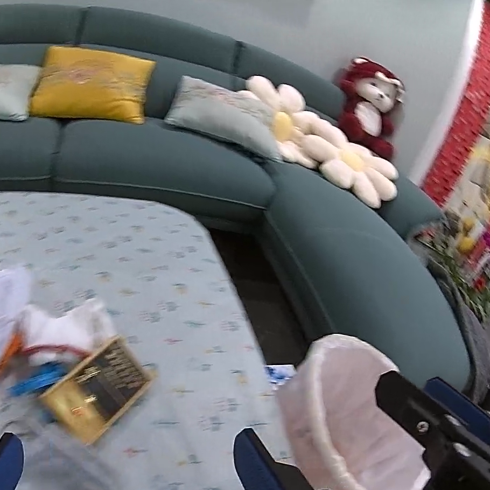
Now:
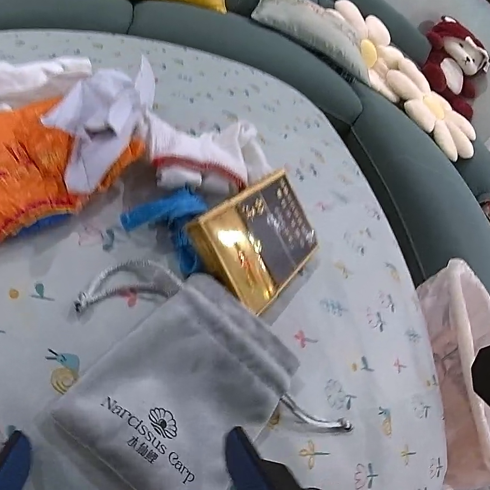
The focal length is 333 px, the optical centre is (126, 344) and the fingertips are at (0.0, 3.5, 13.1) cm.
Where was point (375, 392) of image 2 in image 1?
[202, 478]
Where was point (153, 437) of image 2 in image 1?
out of view
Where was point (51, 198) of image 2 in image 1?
out of view
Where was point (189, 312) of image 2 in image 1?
[44, 447]
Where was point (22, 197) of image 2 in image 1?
out of view
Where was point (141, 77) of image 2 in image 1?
[16, 289]
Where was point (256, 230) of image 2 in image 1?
[90, 387]
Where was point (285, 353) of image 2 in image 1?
[104, 466]
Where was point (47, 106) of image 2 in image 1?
out of view
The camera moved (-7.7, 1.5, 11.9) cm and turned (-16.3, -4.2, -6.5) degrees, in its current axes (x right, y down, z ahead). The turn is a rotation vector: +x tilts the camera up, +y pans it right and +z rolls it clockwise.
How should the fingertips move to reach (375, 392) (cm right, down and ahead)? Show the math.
Match in image 1: (202, 478)
Lens distortion: too large to triangulate
Depth ≈ 16.1 cm
Right of the camera ≈ 15.3 cm
Down from the camera ≈ 3.0 cm
Offset = (right, down, depth) - fingertips = (15.3, 3.0, 16.1) - (0.0, 3.5, 13.1) = (15.3, -0.5, 3.0) cm
If I closed now, would that point be between the fingertips? no
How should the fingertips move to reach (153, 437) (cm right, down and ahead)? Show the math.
Match in image 1: out of view, so can't triangulate
Depth ≈ 12.3 cm
Right of the camera = (x - centre x) × depth / focal length = (153 - 126) × 12.3 / 333 = 1.0 cm
Down from the camera = (y - centre y) × depth / focal length = (437 - 344) × 12.3 / 333 = 3.4 cm
Offset = (right, down, depth) - fingertips = (1.0, 3.4, 12.3) - (0.0, 3.5, 13.1) = (1.0, -0.1, -0.8) cm
If I closed now, would that point be between the fingertips? yes
